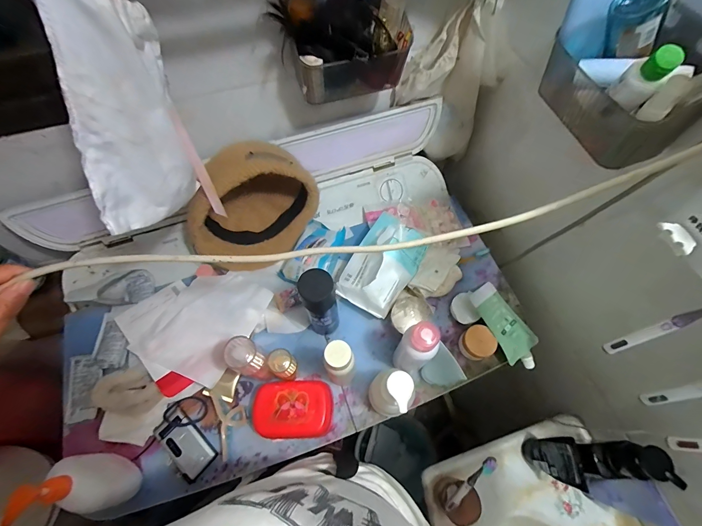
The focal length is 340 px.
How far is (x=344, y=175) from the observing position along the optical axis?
72.4 centimetres

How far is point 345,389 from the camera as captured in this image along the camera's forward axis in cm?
59.2

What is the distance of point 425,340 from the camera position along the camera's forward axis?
434 millimetres

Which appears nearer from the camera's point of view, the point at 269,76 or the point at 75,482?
the point at 75,482

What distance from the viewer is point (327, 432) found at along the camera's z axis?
561 millimetres

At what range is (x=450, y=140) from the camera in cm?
73.8

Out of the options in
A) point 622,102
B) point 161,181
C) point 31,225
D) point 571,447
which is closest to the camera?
point 622,102

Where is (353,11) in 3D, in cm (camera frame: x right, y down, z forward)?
(0.3, -32.6, 43.4)

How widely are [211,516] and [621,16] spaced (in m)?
0.57

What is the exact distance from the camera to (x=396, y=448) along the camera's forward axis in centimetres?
119.5

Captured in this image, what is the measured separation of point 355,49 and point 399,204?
352mm

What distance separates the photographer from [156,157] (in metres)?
0.37

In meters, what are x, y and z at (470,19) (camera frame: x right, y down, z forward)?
(0.185, -0.379, 0.521)

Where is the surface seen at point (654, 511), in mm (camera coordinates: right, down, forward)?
(457, 373, 504)

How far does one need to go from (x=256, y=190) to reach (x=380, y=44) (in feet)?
1.18

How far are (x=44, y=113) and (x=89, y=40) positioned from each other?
332mm

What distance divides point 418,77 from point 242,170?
1.127 ft

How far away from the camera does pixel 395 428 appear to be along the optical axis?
4.023 feet

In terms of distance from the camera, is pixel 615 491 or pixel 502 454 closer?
pixel 615 491

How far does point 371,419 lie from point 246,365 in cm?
24.9

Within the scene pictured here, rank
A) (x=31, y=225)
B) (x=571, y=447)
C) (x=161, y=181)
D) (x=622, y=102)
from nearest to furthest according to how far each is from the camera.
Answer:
1. (x=622, y=102)
2. (x=161, y=181)
3. (x=571, y=447)
4. (x=31, y=225)

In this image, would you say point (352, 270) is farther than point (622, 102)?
Yes

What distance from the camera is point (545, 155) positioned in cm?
75.8
